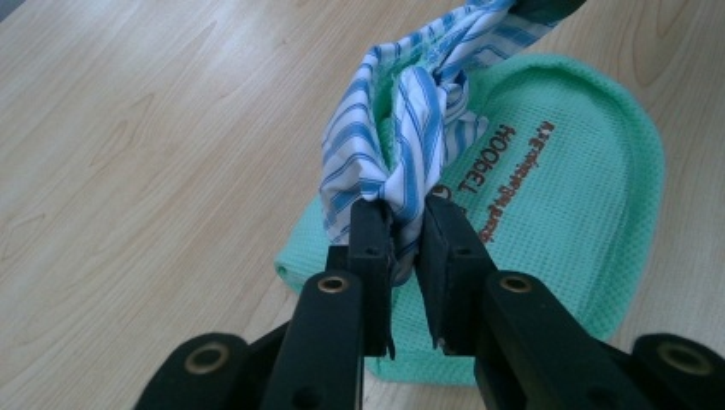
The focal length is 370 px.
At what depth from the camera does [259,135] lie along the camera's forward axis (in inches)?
8.74

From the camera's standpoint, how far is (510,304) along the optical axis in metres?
0.06

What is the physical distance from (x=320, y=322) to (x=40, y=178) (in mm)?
263

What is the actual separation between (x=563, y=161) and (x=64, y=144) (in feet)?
0.99

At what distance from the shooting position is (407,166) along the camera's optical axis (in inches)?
3.32

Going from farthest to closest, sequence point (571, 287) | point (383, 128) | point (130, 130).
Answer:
point (130, 130) > point (571, 287) > point (383, 128)

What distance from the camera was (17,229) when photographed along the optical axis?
219 millimetres

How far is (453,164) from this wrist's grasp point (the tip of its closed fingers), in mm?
93

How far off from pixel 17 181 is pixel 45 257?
6.4 centimetres

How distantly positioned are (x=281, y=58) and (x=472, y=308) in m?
0.22

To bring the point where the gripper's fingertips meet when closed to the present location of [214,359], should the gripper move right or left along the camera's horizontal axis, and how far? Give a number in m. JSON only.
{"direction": "left", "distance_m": 0.033}

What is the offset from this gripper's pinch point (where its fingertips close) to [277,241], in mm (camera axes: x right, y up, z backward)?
(-54, -11, -79)

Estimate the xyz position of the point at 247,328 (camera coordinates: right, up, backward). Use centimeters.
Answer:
(-5.5, -5.9, -17.6)

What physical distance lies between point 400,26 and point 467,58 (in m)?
0.16

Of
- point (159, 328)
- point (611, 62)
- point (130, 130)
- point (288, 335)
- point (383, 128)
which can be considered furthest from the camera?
point (130, 130)

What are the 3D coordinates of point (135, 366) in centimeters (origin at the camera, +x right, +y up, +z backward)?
(-10.9, -7.7, -17.6)

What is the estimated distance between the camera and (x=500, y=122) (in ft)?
0.65

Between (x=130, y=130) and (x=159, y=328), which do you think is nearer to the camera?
(x=159, y=328)

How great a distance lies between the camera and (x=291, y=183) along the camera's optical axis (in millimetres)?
205

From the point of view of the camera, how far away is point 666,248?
16.5 cm

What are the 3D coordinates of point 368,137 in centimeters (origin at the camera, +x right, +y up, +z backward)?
(0.1, 1.6, -8.8)

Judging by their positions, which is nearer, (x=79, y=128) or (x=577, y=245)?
(x=577, y=245)

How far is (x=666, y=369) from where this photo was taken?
51mm

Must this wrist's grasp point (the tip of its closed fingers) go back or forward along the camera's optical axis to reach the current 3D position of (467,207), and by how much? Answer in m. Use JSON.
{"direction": "forward", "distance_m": 0.070}

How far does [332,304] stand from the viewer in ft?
0.21

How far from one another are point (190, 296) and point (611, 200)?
0.21 metres
